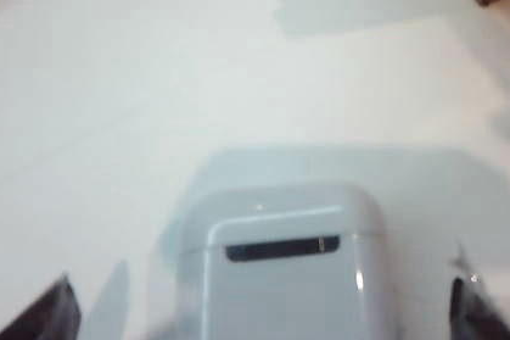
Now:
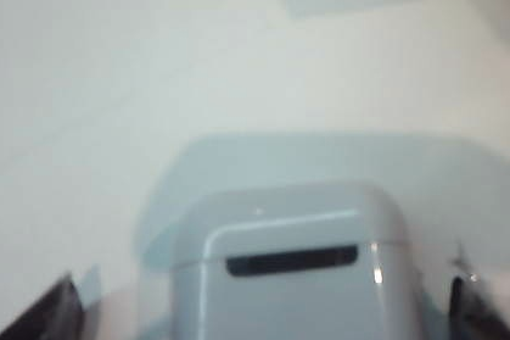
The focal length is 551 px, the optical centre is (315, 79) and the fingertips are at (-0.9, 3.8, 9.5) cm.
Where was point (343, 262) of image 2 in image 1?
[327, 250]
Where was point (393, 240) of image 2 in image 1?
[372, 231]
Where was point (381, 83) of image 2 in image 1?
[367, 97]
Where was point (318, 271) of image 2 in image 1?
[305, 257]
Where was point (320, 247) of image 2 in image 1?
[307, 237]
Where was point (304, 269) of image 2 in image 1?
[293, 256]
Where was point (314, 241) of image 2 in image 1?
[302, 232]
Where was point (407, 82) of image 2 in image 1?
[390, 96]
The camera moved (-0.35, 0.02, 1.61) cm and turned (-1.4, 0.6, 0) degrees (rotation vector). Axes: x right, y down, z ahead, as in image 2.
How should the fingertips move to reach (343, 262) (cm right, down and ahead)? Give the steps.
In image 1: (327, 250)
Lens distortion: small
Without the rotation = (327, 250) rotated by (1.4, -0.6, 0) degrees = (321, 235)
Disparity in y = 235 − 262 = -27 px
Pixels from centre = 235 − 79 = 156 px
Depth = (focal length × move down − pixels from centre × move ahead) / disparity = (551 × 0.02 − 156 × 1.61) / (-27) = (11.02 − 251.16) / (-27) = -240.14 / (-27) = 8.9 cm
Right of the camera = (x − centre x) × depth / focal length = (343 − 315) × 8.9 / 551 = 0.5 cm
Down from the camera = (y − centre y) × depth / focal length = (262 − 79) × 8.9 / 551 = 3.0 cm
Offset = (right, down, depth) − fingertips = (0.5, 3.0, 8.9) − (-0.9, 3.8, 9.5) = (1.4, -0.8, -0.6) cm
Is that point where the fingertips would close? maybe
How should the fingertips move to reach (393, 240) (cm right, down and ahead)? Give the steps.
In image 1: (372, 231)
Lens distortion: small
Without the rotation = (372, 231) rotated by (1.4, -0.6, 0) degrees = (366, 216)
Disparity in x = 366 − 393 = -27 px
Pixels from centre = 366 − 315 = 51 px
Depth = (focal length × move right − pixels from centre × move ahead) / disparity = (551 × (-0.35) − 51 × 1.61) / (-27) = (-192.85 − 82.11) / (-27) = -274.96 / (-27) = 10.2 cm
Right of the camera = (x − centre x) × depth / focal length = (393 − 315) × 10.2 / 551 = 1.4 cm
Down from the camera = (y − centre y) × depth / focal length = (240 − 79) × 10.2 / 551 = 3.0 cm
Offset = (right, down, depth) − fingertips = (1.4, 3.0, 10.2) − (-0.9, 3.8, 9.5) = (2.3, -0.8, 0.7) cm
Is that point where the fingertips would close? maybe
